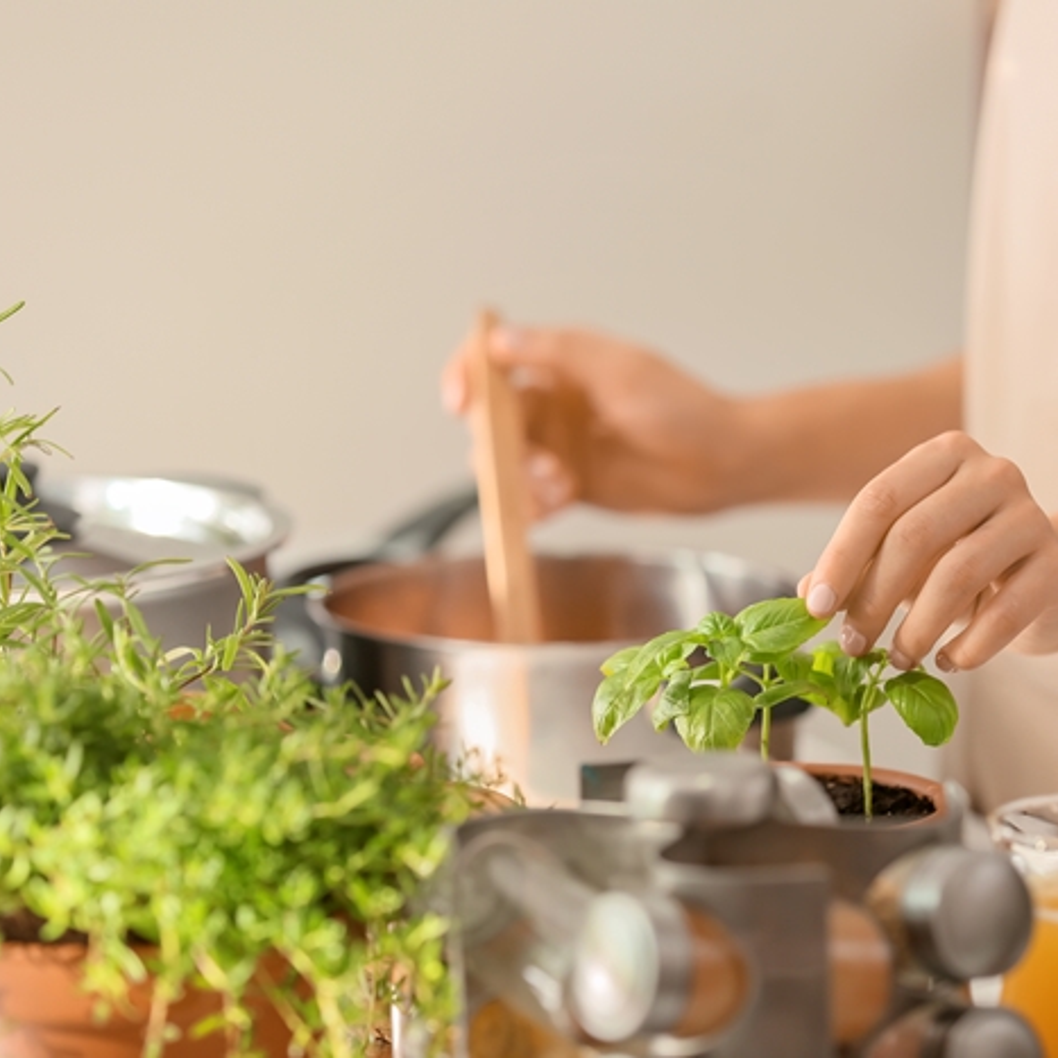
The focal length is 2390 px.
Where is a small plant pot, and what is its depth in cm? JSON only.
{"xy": [884, 794], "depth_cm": 76.4}
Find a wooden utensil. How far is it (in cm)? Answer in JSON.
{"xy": [504, 492], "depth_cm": 133.8}
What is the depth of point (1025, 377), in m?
1.428
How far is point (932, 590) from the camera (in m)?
0.846
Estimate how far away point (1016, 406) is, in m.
1.434
